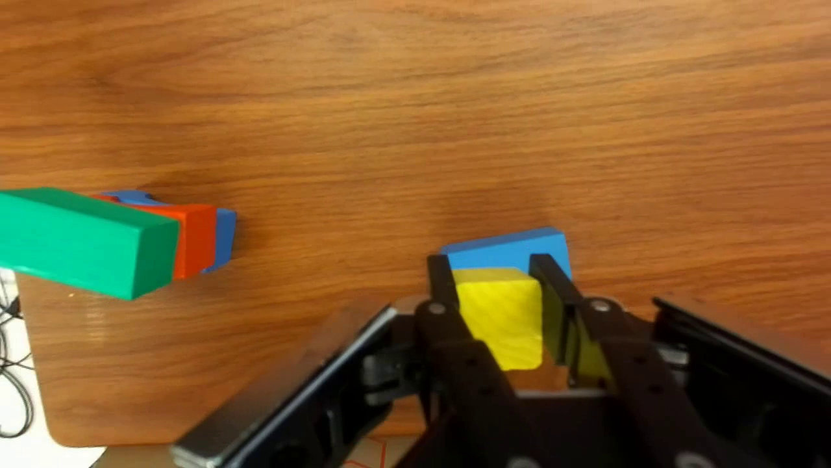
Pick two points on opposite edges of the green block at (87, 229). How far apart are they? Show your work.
Physical span ≈ 3.4 cm
Opposite edges: (73, 285), (95, 199)
Apparent span = √((95 - 73)² + (285 - 199)²) = 89 px
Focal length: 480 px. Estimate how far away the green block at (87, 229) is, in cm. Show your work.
Depth = focal length · physical span / apparent span = 480 · 3.4 / 89 = 18.3 cm
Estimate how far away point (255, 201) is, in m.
0.263
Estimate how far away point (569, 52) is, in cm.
23.8
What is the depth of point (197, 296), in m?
0.274
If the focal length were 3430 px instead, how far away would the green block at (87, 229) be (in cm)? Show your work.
Depth = focal length · physical span / apparent span = 3430 · 3.4 / 89 = 131.0 cm
